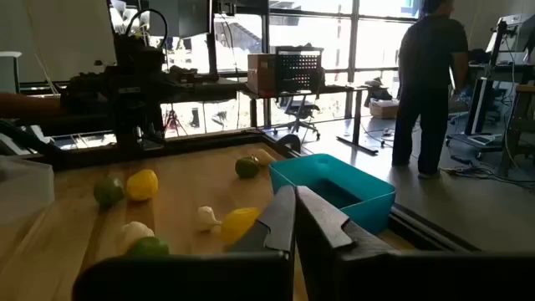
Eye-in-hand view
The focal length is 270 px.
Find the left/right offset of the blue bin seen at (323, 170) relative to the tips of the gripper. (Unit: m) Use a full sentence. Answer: The side-to-side move that centers the gripper on the blue bin seen at (323, 170) is 0.087 m right.
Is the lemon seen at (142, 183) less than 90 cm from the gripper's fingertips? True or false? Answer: True
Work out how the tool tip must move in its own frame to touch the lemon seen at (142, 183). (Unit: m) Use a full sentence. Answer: Measured from the fingertips in the gripper frame, the lemon seen at (142, 183) lies 0.242 m left, 0.167 m down and 0.333 m forward.
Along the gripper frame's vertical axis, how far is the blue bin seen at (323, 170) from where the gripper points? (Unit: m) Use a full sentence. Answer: The gripper's vertical error to the blue bin seen at (323, 170), expressed in its own frame, is 0.164 m down.
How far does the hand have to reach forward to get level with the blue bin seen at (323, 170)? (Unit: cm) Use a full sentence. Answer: The forward distance from the fingertips along the gripper's pointing direction to the blue bin seen at (323, 170) is 38.1 cm.
